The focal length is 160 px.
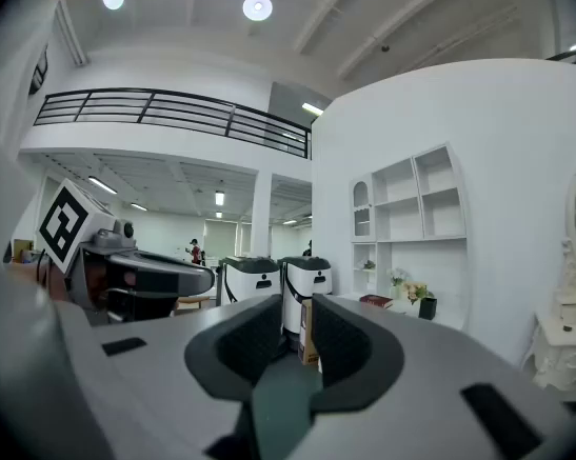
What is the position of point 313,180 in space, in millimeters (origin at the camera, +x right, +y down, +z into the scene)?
(452, -890, 2741)

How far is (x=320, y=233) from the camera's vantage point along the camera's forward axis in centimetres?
244.9

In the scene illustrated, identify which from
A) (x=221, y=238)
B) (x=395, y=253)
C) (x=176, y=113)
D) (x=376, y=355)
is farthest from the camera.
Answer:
(x=221, y=238)

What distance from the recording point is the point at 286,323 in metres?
1.694

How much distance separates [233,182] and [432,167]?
3508mm

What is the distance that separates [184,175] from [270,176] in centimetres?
209.4

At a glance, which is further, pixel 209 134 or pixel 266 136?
pixel 266 136

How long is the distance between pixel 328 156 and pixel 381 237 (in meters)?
1.660

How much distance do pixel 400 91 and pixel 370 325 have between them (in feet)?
7.233

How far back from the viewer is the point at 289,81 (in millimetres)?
2993

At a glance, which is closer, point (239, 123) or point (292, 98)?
point (239, 123)

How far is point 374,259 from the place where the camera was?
1.508 meters

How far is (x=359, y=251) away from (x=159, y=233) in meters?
7.515

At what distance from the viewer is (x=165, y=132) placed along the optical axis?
5.946 ft

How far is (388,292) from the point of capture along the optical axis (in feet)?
4.218

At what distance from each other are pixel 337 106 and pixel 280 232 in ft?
16.292

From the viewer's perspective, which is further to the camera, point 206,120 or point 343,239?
point 206,120

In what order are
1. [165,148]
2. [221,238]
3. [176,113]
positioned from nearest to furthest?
[165,148] < [176,113] < [221,238]

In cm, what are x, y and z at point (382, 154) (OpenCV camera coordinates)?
(101.4, -80.6, 142.4)

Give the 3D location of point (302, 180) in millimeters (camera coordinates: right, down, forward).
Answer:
(259, -882, 2729)

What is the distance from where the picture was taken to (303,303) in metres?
1.498

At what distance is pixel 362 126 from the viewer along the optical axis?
1.665 metres

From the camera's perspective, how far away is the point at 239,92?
8.692ft
